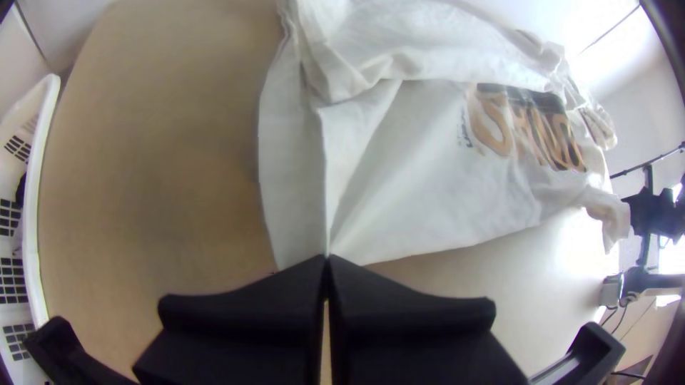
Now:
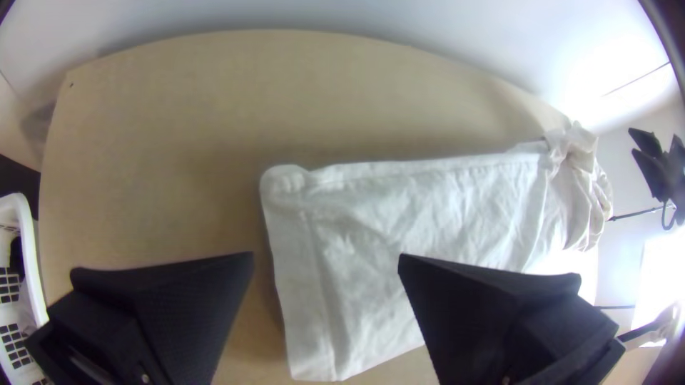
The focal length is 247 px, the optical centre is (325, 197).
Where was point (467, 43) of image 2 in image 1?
out of view
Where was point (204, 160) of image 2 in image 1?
[217, 14]
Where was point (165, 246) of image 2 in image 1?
[175, 59]
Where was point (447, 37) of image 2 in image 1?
out of view
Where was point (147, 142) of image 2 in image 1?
[176, 13]
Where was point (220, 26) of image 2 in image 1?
out of view
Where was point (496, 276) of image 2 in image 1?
on the gripper
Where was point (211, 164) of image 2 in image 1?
[222, 15]
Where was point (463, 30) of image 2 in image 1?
out of view
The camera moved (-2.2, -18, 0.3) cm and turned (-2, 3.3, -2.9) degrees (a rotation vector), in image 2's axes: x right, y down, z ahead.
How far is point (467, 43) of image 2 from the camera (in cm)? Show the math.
In image 1: out of view, so can't triangulate
Depth ≈ 36.5 cm
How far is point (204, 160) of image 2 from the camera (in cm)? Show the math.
In image 1: (217, 14)
Lens distortion: too large to triangulate
Depth ≈ 17.5 cm
